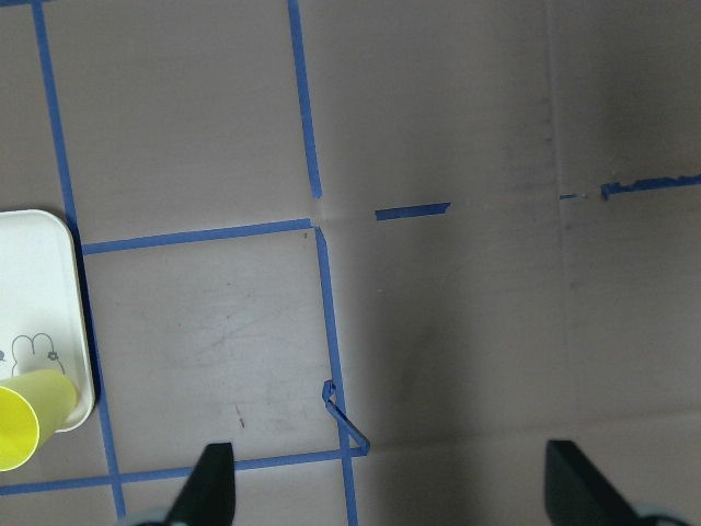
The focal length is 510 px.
Q1. Estimate the camera's range to the spot at (98, 88).
A) 48.3 cm
B) 74.1 cm
A1. A)

Q2. How far from the spot at (147, 96) is the spot at (668, 510)?
A) 311.8 cm
B) 68.1 cm
C) 145.7 cm
A2. B)

Q3. I'm wondering how far the spot at (551, 171) is from the spot at (98, 88).
A) 44.5 cm
B) 157.8 cm
C) 23.6 cm
D) 83.8 cm
A3. A)

